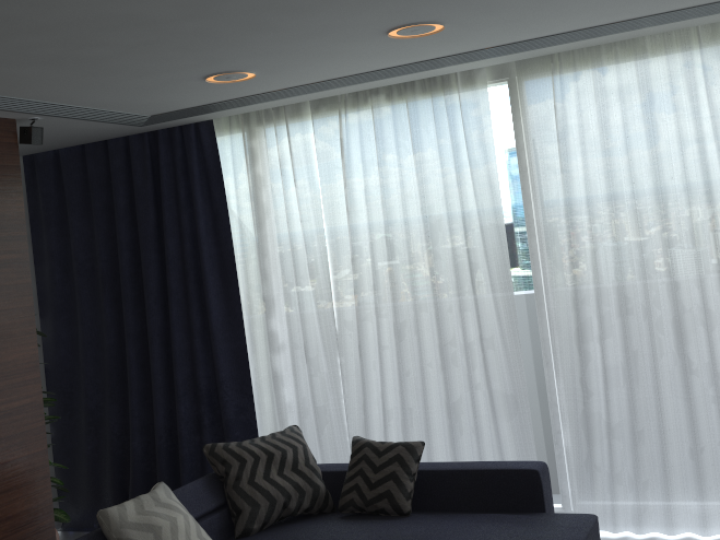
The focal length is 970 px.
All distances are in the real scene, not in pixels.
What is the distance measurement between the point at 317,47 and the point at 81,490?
380cm

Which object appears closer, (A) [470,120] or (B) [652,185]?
(B) [652,185]

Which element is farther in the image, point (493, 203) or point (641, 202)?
point (493, 203)

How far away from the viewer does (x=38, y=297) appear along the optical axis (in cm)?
664

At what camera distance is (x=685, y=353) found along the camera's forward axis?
4.95 metres

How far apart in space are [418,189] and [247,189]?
1181 mm

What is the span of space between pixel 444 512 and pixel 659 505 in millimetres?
1145

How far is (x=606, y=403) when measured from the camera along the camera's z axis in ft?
16.9

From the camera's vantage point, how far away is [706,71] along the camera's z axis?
15.8 feet

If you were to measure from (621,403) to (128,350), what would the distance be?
310cm

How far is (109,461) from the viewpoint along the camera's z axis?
644 cm

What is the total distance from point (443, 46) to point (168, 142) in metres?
2.30

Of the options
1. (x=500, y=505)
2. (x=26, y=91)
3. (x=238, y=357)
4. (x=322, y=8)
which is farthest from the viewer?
(x=238, y=357)

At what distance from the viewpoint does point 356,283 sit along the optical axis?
5.69 meters

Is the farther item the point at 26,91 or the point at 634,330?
the point at 634,330

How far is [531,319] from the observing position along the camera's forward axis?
5.45 metres

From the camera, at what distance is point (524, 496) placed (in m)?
4.76

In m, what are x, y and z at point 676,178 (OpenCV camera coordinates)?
(1.63, -0.47, 4.98)

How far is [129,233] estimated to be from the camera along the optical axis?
20.7 feet

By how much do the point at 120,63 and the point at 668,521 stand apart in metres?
3.52

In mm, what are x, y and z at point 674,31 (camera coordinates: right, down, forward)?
(1615, -1225, 4907)

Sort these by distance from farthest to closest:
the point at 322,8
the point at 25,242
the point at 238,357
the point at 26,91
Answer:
the point at 238,357, the point at 25,242, the point at 26,91, the point at 322,8

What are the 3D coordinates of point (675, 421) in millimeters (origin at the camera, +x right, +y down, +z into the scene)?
(1618, 770, 5063)
